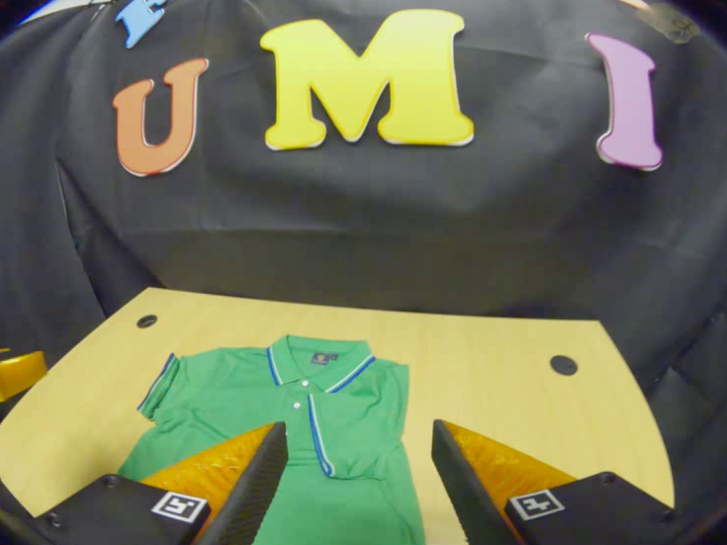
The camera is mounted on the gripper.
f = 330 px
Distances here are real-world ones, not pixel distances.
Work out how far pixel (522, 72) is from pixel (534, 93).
4.6 centimeters.
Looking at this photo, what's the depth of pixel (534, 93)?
37.9 centimeters.
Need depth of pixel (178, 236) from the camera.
62.6 centimeters.
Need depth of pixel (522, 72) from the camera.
36.8 centimeters.
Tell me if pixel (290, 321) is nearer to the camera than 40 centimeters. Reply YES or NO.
NO.
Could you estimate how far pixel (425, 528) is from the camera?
21.9 centimeters.
